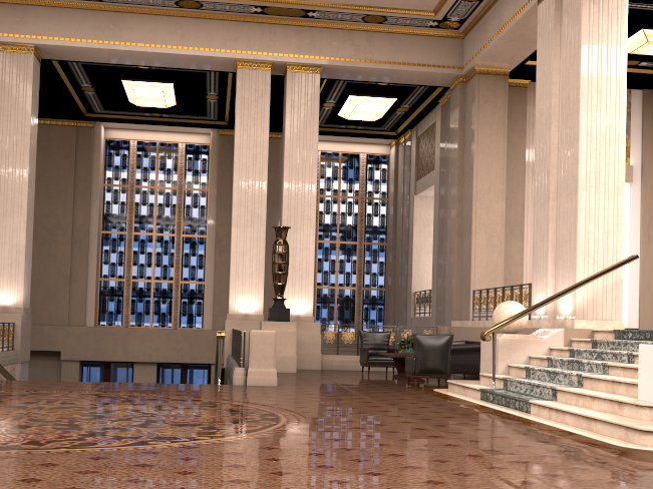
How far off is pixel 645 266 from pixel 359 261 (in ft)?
29.4

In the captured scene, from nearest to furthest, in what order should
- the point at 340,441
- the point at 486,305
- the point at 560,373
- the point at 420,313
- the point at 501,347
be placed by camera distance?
the point at 340,441, the point at 560,373, the point at 501,347, the point at 486,305, the point at 420,313

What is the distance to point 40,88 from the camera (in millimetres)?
21343

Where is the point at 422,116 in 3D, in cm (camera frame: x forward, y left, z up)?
(2287, -247, 327)

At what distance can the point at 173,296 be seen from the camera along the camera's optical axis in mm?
25205

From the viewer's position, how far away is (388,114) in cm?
2343

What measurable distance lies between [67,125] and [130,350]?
6424 millimetres

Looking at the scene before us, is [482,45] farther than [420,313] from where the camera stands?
No

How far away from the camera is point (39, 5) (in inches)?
707

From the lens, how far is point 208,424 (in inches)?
306

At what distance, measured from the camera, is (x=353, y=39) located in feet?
61.5

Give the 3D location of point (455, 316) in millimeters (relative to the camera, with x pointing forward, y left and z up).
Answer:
(18690, -2749, -1527)

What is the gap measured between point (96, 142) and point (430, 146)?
9292 mm

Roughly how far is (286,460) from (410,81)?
14956mm

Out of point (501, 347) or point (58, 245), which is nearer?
point (501, 347)

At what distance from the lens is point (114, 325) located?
981 inches

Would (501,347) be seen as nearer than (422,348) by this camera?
Yes

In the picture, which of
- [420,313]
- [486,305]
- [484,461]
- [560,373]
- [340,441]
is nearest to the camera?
[484,461]

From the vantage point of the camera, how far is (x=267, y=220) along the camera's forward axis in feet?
82.3

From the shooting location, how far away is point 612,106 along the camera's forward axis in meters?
12.7

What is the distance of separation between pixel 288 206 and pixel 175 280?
787 cm

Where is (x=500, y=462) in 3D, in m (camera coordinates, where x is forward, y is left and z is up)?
(5.95, -1.18, -1.49)

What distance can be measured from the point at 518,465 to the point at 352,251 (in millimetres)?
20219
